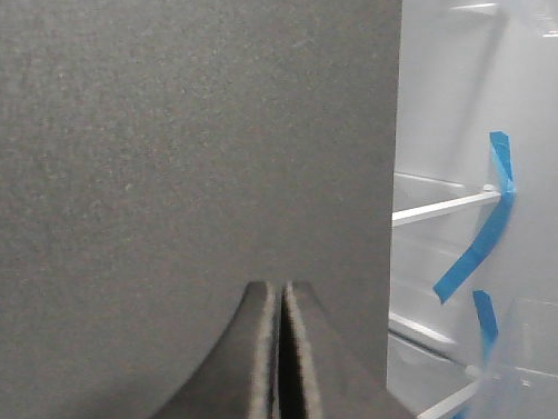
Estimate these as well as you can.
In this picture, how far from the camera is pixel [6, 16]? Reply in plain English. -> Roughly 155 millimetres from the viewpoint.
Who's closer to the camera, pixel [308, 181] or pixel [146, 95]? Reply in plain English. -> That's pixel [146, 95].
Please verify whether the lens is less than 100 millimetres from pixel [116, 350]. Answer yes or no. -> No.
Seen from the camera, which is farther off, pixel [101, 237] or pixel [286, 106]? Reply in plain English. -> Pixel [286, 106] is deeper.
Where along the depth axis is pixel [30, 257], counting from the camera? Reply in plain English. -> I'd say 174 millimetres.
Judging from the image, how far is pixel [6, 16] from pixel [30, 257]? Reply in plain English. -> roughly 73 millimetres
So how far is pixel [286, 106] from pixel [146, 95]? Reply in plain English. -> Around 62 millimetres, point to point.
